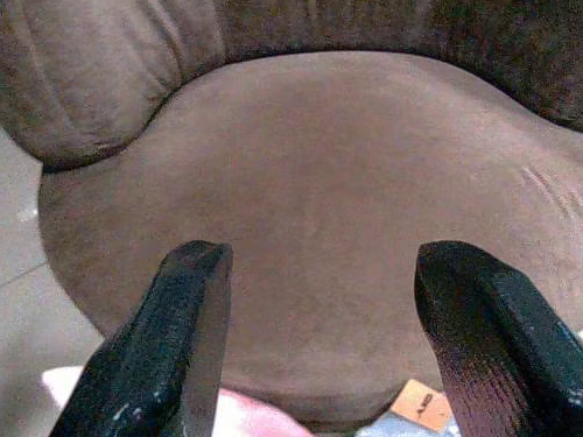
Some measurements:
distance camera to the spot at column 349, row 226 (centimetres): 47.5
estimated depth of the spot at column 269, row 194 (centimetres): 49.9
farther from camera (the spot at column 318, row 72 vs the spot at column 556, row 301): spot at column 318, row 72
camera-to-spot at column 203, row 83 distance (centimetres): 66.6
est. distance the spot at column 545, row 166 to the spot at column 556, row 301 (centimetres): 17.1
point-to-point distance the spot at column 353, row 336–the spot at column 318, row 72 (centimetres): 39.0
